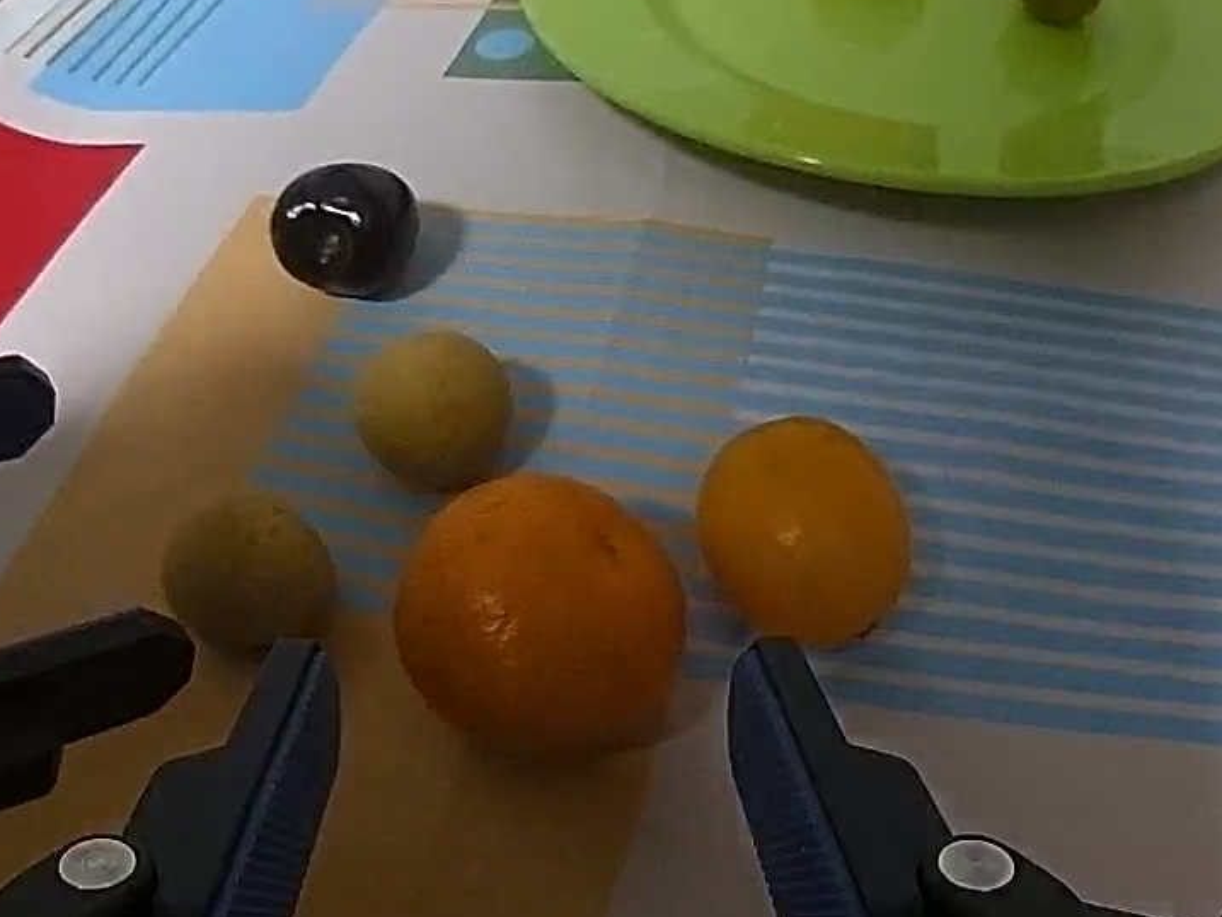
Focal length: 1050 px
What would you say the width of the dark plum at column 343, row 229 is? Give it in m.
Around 0.032m across.

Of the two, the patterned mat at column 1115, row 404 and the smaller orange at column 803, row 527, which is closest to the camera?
It looks like the smaller orange is nearer.

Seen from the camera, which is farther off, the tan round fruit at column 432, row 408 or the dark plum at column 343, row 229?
The farther one is the dark plum.

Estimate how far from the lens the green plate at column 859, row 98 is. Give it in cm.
Maybe 24.3cm.

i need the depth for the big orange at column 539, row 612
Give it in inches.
About 5.2in.

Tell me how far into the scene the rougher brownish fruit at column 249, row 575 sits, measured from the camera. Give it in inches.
I'd say 6.2in.

